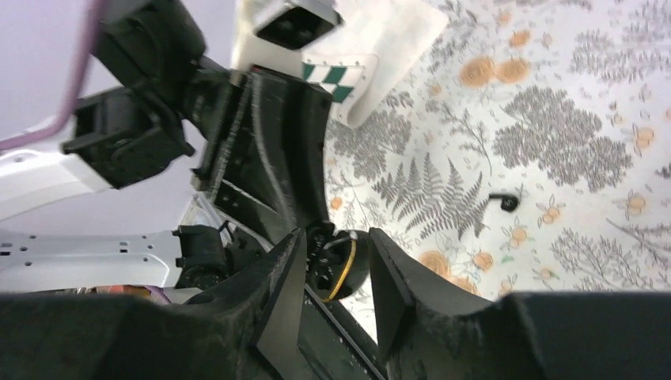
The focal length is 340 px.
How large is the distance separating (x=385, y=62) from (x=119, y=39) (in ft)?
1.190

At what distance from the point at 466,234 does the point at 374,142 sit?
184mm

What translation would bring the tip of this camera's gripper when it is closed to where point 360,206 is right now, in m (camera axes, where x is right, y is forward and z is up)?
(0.031, 0.323, 0.001)

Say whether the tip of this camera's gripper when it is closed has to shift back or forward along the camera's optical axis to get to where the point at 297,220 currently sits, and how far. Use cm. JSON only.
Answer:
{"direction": "forward", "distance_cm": 7.0}

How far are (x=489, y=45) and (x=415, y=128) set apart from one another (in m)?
0.128

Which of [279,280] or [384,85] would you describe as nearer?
[279,280]

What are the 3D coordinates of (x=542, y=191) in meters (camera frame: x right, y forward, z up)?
(0.199, 0.332, 0.003)

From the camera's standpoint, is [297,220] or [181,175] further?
[181,175]

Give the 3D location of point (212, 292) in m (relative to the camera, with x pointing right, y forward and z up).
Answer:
(-0.030, 0.080, -0.023)

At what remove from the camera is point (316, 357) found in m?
0.458

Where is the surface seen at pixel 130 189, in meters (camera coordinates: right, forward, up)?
(-0.433, 0.708, 0.009)

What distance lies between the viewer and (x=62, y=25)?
0.522m

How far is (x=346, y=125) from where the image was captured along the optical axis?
523 mm

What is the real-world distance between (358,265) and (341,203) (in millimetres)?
279

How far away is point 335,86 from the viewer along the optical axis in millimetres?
540

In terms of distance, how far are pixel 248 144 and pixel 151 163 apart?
4.62 inches

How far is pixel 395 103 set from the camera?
1.560 ft

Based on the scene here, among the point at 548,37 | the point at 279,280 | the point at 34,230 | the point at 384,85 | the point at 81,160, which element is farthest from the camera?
the point at 34,230

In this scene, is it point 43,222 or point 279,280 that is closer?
point 279,280

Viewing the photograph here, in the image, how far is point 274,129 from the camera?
221mm

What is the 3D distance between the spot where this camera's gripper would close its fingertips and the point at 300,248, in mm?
25

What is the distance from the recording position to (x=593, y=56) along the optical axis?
330 mm

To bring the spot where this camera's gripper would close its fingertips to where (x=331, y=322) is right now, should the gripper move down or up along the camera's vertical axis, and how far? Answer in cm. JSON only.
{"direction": "down", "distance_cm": 15.4}

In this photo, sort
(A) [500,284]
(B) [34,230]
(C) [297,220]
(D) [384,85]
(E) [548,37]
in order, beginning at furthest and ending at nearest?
(B) [34,230], (D) [384,85], (E) [548,37], (A) [500,284], (C) [297,220]

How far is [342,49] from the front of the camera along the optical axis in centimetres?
57.3

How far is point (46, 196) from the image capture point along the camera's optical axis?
0.953ft

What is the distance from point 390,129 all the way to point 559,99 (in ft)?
0.651
